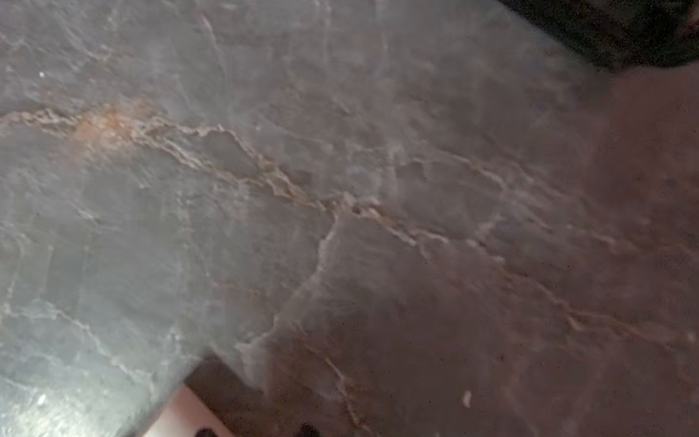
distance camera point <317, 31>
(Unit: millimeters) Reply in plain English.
The distance from the camera to point <317, 31> is 115 mm.

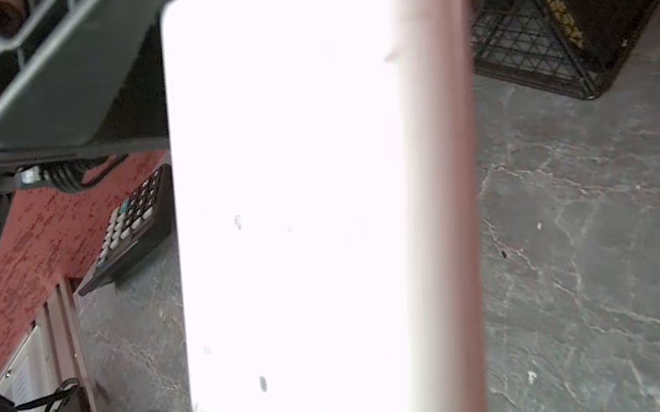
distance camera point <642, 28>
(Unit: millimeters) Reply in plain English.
The distance from the camera to point <642, 28> is 326 mm.

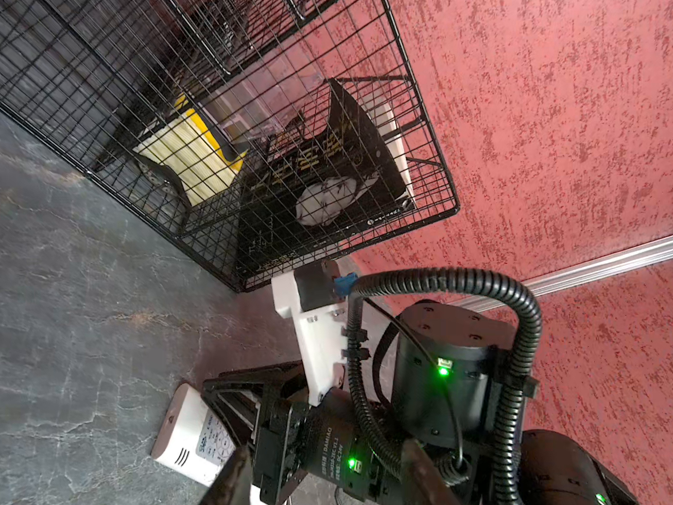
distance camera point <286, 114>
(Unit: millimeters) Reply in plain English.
The distance from the camera to point <286, 114> is 305 mm.

